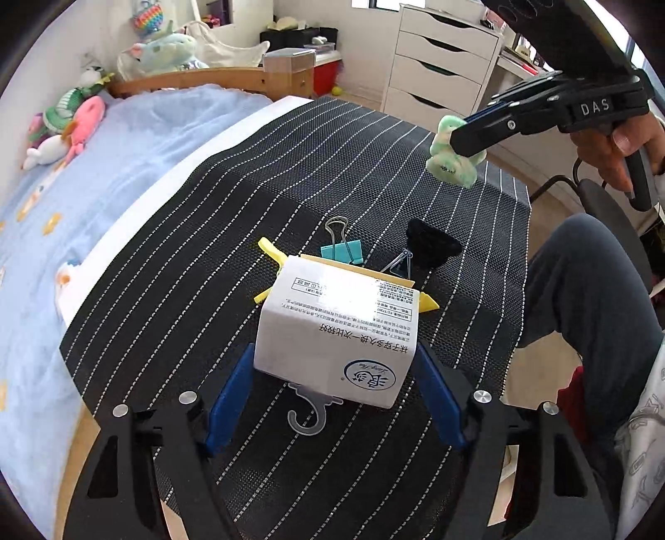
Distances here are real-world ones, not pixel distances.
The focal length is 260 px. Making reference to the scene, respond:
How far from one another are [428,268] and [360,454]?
120 mm

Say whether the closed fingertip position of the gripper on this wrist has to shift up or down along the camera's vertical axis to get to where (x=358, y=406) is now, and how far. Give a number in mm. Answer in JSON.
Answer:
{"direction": "down", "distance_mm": 31}

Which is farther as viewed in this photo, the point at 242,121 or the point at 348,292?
the point at 242,121

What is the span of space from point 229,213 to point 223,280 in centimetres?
5.7

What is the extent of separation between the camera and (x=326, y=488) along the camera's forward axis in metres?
0.101

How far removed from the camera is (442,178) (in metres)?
0.137

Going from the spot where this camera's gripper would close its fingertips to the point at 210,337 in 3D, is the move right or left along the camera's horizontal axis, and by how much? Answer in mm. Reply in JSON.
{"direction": "left", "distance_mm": 74}

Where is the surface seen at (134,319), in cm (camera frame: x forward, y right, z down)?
(13.5, -13.9, 2.6)

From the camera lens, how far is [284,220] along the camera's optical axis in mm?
174

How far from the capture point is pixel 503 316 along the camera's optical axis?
15.0 cm

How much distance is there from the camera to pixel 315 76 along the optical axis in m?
1.086

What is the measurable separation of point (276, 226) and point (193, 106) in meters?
0.409

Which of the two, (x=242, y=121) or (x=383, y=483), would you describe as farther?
(x=242, y=121)

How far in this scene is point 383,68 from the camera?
108.2 cm

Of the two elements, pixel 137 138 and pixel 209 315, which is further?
pixel 137 138

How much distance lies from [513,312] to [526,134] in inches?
4.79

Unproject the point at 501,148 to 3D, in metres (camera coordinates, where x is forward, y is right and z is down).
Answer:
(1.100, 0.962, -0.773)

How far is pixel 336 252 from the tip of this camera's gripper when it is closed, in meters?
0.059

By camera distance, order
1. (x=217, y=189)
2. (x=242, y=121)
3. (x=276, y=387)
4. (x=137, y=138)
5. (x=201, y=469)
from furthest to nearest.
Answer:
(x=137, y=138)
(x=242, y=121)
(x=217, y=189)
(x=276, y=387)
(x=201, y=469)

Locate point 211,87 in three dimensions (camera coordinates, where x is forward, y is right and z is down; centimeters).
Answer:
(34.5, -24.0, -37.7)

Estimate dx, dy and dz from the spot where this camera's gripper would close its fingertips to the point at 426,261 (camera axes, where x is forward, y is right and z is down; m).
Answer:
(0.021, 0.057, -0.047)

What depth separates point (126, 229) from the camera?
17.1 cm

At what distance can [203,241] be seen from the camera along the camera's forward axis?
166 mm

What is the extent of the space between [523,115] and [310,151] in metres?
0.184

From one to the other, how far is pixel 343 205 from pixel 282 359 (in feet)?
0.405

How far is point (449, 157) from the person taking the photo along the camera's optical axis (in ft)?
0.410

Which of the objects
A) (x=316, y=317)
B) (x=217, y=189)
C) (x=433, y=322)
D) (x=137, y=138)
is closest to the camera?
(x=316, y=317)
